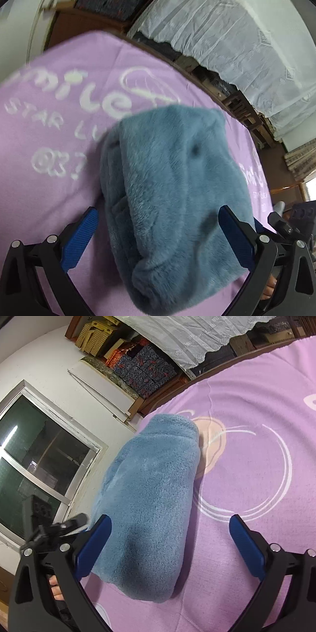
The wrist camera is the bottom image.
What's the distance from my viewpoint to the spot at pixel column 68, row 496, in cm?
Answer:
Relative to the camera, the spot at pixel column 68, row 496 sits at a depth of 109.4 cm.
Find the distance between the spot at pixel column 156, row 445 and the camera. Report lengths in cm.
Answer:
Seen from the camera, the spot at pixel column 156, row 445 lies at a depth of 20.6 cm.
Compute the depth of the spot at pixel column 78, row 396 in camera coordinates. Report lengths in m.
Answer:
The z-distance from the camera to the spot at pixel column 78, row 396 is 1.110 m.
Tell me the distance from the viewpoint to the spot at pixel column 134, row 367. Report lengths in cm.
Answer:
The camera is separated from the spot at pixel column 134, row 367 by 117.9 cm.
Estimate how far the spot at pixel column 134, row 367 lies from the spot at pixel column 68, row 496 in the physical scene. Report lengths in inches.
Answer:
Between the spot at pixel column 68, row 496 and the spot at pixel column 134, row 367, the distance is 52.3 in.
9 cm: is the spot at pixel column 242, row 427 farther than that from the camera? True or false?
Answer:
true
